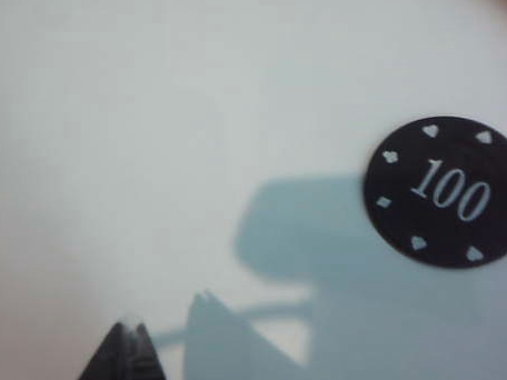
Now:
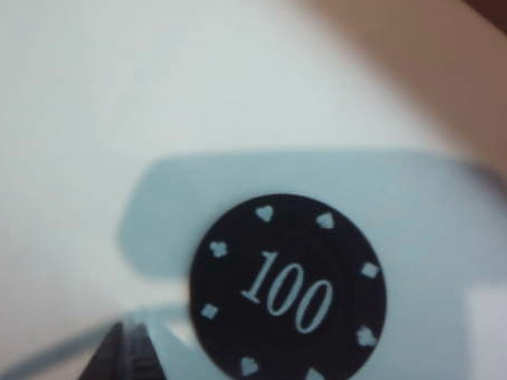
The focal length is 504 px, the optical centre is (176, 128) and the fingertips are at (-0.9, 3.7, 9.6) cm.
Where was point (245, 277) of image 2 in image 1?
[414, 178]
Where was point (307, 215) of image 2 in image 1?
[468, 132]
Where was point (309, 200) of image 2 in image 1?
[469, 121]
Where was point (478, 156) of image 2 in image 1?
out of view
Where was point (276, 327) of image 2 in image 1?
[441, 215]
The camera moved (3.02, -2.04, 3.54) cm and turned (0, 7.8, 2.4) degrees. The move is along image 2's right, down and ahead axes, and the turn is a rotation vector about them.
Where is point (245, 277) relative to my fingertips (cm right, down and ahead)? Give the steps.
In image 1: (414, 178)
Lens distortion: small
Corrected for the turn = (414, 178) rotated by (0, -7.8, -2.4) degrees = (336, 167)
Parallax in y = 167 − 277 = -110 px
Pixels from centre = 167 − 128 = 39 px
Depth = (focal length × move down − pixels from centre × move ahead) ÷ parallax = (504 × (-2.04) − 39 × 3.54) ÷ (-110) = (-1028.16 − 138.06) ÷ (-110) = -1166.22 ÷ (-110) = 10.6 cm
Right of the camera = (x − centre x) × depth ÷ focal length = (245 − 176) × 10.6 ÷ 504 = 1.5 cm
Down from the camera = (y − centre y) × depth ÷ focal length = (277 − 128) × 10.6 ÷ 504 = 3.1 cm
From the fingertips = (right, down, depth) − fingertips = (1.5, 3.1, 10.6) − (-0.9, 3.7, 9.6) = (2.4, -0.6, 1.0) cm
Between the fingers? maybe
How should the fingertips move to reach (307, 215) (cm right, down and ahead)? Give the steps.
In image 1: (468, 132)
Lens distortion: small
Corrected for the turn = (468, 132) rotated by (0, -7.8, -2.4) degrees = (383, 122)
Parallax in y = 122 − 215 = -93 px
Pixels from centre = 122 − 128 = -6 px
Depth = (focal length × move down − pixels from centre × move ahead) ÷ parallax = (504 × (-2.04) − (-6) × 3.54) ÷ (-93) = (-1028.16 − (-21.24)) ÷ (-93) = -1006.92 ÷ (-93) = 10.8 cm
Right of the camera = (x − centre x) × depth ÷ focal length = (307 − 176) × 10.8 ÷ 504 = 2.8 cm
Down from the camera = (y − centre y) × depth ÷ focal length = (215 − 128) × 10.8 ÷ 504 = 1.9 cm
From the fingertips = (right, down, depth) − fingertips = (2.8, 1.9, 10.8) − (-0.9, 3.7, 9.6) = (3.7, -1.8, 1.2) cm
Between the fingers? no
